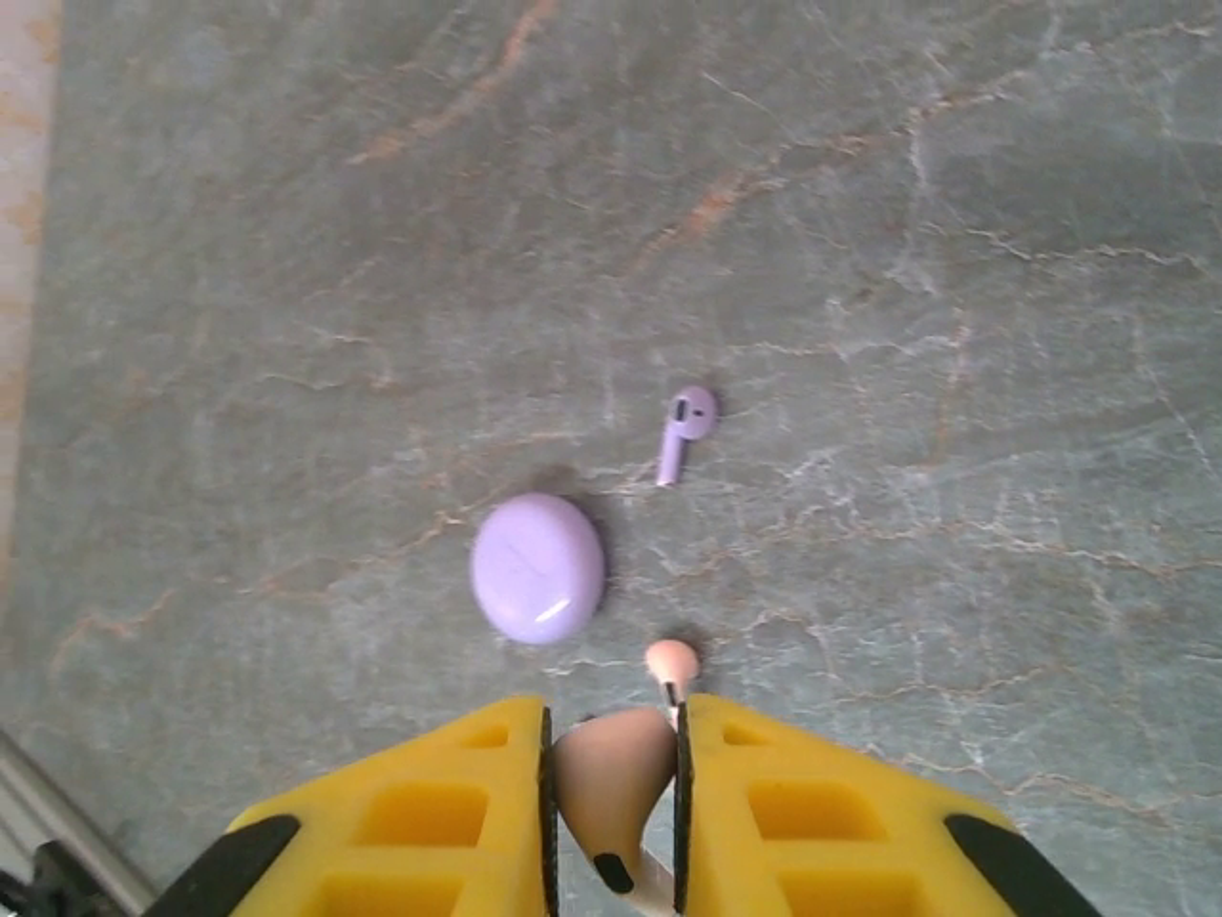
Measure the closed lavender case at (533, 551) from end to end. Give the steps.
Physical size ≈ 4.8 cm
Edges: (519, 495), (555, 640)
Size in the image = sqrt((555 - 519)^2 + (640 - 495)^2) = 149 px
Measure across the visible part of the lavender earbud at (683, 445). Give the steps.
Physical size ≈ 3.2 cm
Edges: (672, 484), (702, 387)
Size in the image = sqrt((702 - 672)^2 + (484 - 387)^2) = 102 px
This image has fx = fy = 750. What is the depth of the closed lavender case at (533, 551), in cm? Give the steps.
Distance from the camera = focal length * physical size / size in the image = 750 * 4.8 / 149 = 24.2 cm
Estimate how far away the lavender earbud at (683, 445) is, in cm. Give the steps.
Distance from the camera = focal length * physical size / size in the image = 750 * 3.2 / 102 = 23.5 cm
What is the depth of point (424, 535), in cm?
29.6
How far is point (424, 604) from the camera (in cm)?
29.5
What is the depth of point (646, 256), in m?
0.24
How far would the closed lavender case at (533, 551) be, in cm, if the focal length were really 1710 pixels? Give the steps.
Distance from the camera = focal length * physical size / size in the image = 1710 * 4.8 / 149 = 55.1 cm
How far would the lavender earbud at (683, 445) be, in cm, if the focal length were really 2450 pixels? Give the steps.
Distance from the camera = focal length * physical size / size in the image = 2450 * 3.2 / 102 = 76.9 cm
